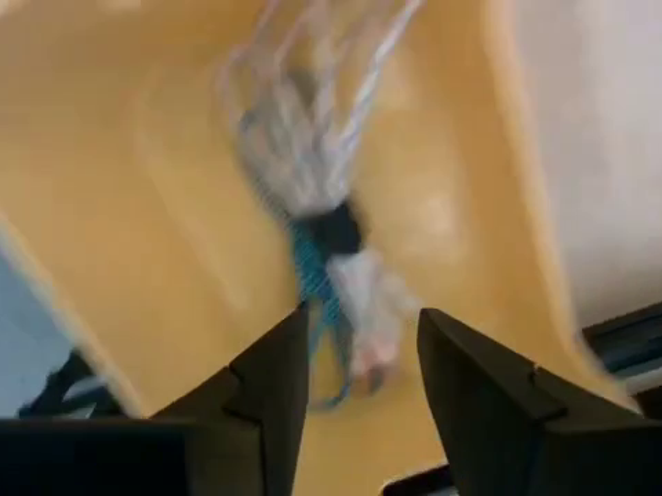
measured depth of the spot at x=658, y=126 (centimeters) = 19.3
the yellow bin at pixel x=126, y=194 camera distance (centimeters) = 17.4
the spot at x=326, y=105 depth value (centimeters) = 17.2
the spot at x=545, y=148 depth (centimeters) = 19.3
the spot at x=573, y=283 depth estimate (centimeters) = 21.8
